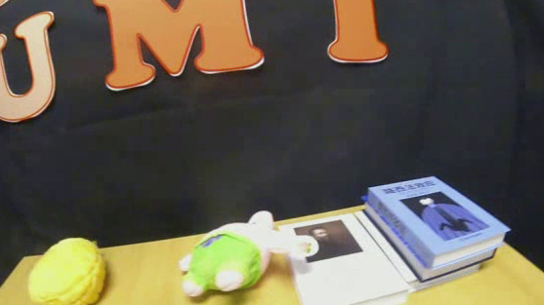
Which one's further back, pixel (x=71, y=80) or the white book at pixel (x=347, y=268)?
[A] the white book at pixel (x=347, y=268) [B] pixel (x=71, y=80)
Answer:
B
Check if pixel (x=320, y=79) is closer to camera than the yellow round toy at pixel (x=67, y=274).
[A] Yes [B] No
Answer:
B
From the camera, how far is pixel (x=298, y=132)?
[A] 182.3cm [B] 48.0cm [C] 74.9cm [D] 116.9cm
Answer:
C
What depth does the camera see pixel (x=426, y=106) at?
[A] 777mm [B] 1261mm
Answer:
A
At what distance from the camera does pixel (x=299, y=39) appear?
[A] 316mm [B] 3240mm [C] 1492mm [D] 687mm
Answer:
D
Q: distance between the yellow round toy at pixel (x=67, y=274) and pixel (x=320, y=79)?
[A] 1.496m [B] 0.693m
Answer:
B
